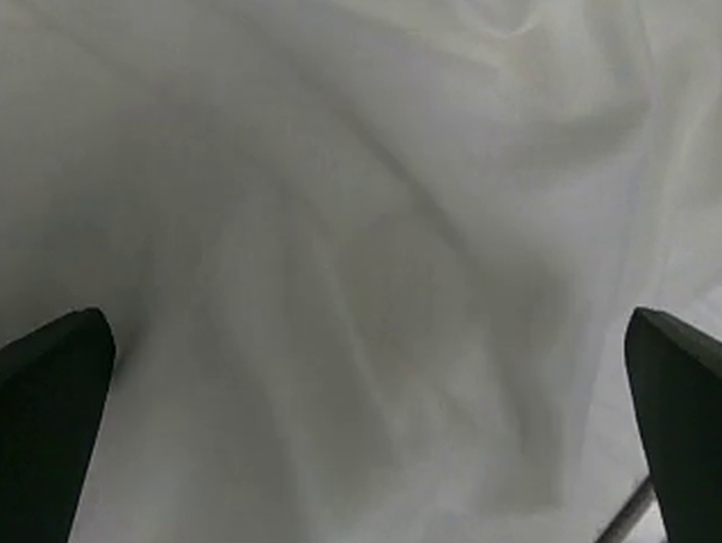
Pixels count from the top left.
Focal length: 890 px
Where along the depth axis is the white garment at x=325, y=78, counting from the camera (centimeters)? Roughly is fine. Leave out the unit.

19

what's the real distance the white garment at x=325, y=78 to the surface at x=305, y=535
Give it in centimeters. Roughly is fine. Leave out the unit.

9

From where this photo was taken, how far away is the surface at x=689, y=128 (centimeters)? Roughly is fine. Leave out the unit.

20

